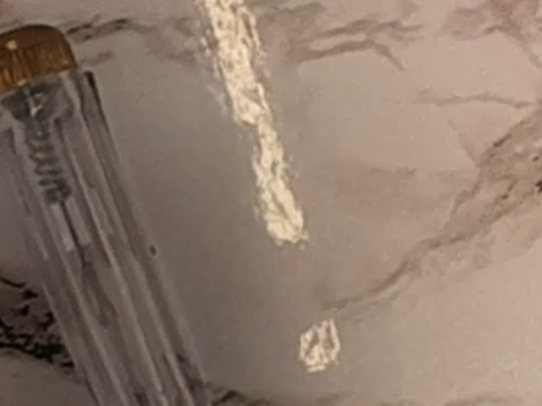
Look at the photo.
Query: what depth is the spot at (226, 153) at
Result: 8.6 cm
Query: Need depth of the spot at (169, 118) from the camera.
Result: 8.5 cm
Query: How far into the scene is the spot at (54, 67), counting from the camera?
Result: 7.8 cm
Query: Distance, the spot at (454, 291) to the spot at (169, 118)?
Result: 4.5 cm
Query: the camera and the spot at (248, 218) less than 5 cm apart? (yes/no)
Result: No
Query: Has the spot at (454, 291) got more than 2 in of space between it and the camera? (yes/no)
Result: Yes
